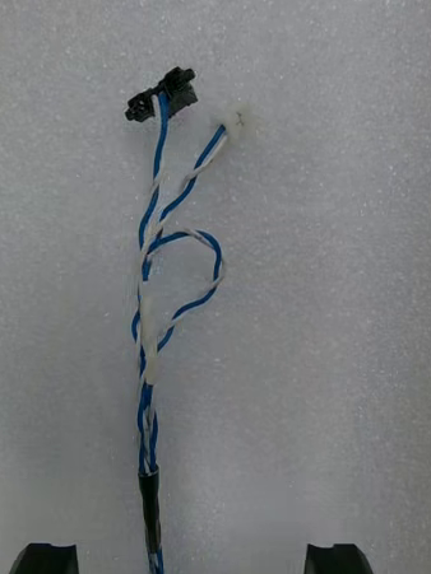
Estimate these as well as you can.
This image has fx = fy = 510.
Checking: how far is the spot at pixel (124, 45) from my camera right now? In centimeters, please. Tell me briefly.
In this image, the depth of the spot at pixel (124, 45) is roughly 10.7 centimeters.

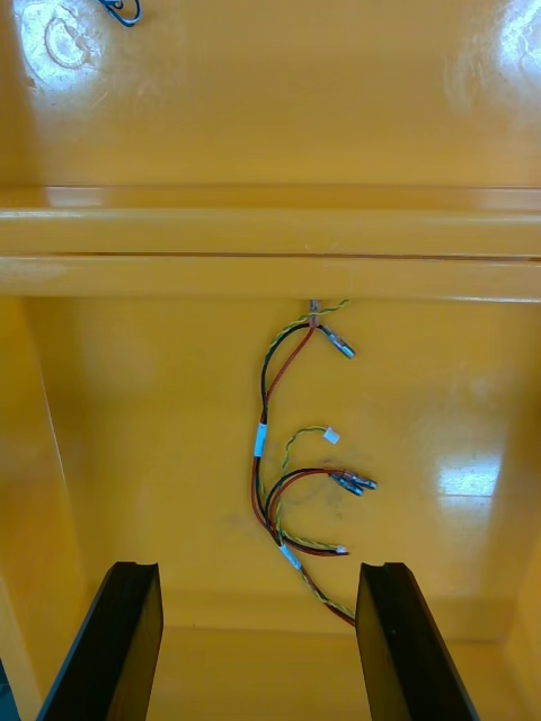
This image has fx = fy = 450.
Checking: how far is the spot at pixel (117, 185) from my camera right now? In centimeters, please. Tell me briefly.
In this image, the depth of the spot at pixel (117, 185) is roughly 20.3 centimeters.

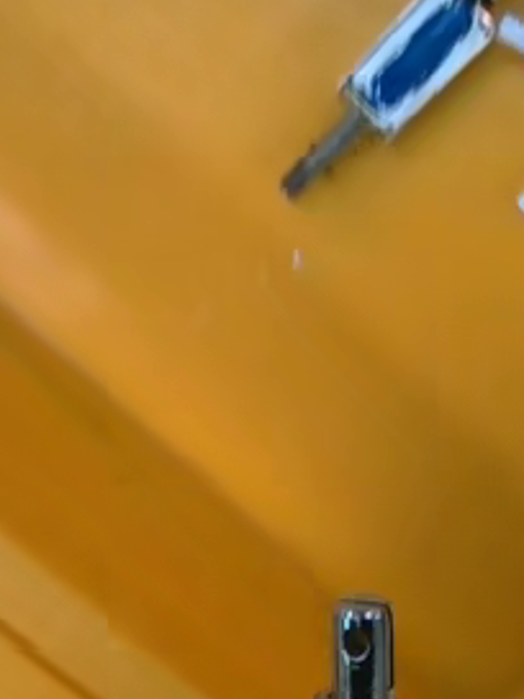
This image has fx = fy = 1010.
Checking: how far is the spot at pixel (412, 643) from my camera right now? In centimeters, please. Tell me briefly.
In this image, the depth of the spot at pixel (412, 643) is roughly 24.7 centimeters.

